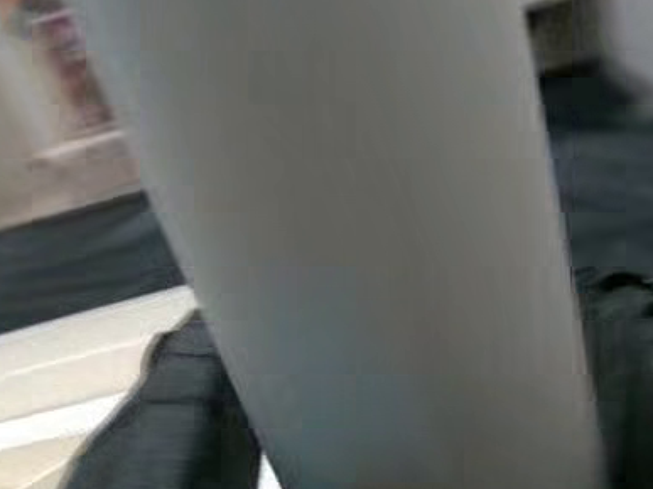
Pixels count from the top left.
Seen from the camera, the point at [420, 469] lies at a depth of 0.060 m.
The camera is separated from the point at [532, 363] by 0.060 m.
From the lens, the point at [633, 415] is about 0.068 m away.
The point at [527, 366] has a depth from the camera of 0.059 m.
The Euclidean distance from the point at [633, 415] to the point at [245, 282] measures 0.042 m.
